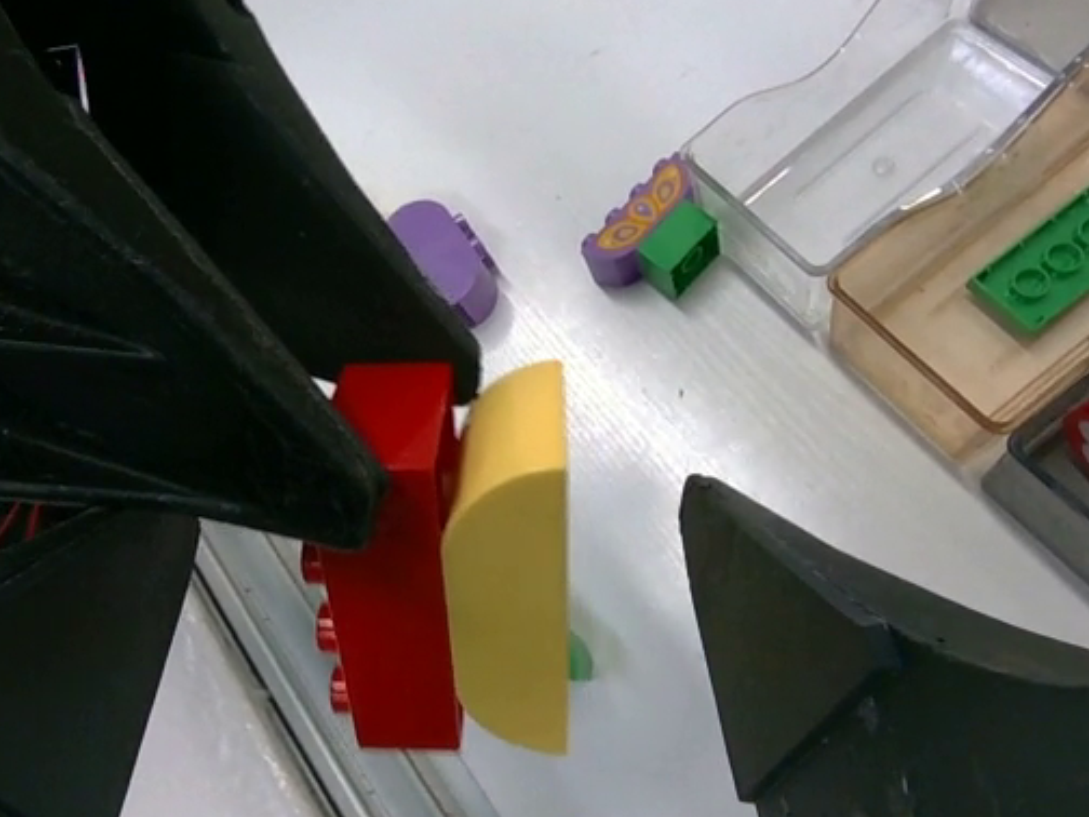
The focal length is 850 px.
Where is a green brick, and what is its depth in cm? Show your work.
Pixel: (1085, 243)
Endpoints: (1037, 227), (1088, 293)
Size in the image = √((1088 − 1037)² + (293 − 227)²) = 83 px
True size ≈ 3.4 cm
Distance = focal length × true size ÷ size in the image = 850 × 3.4 ÷ 83 = 34.8 cm
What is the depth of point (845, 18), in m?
0.41
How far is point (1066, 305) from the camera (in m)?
0.33
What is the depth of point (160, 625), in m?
0.13
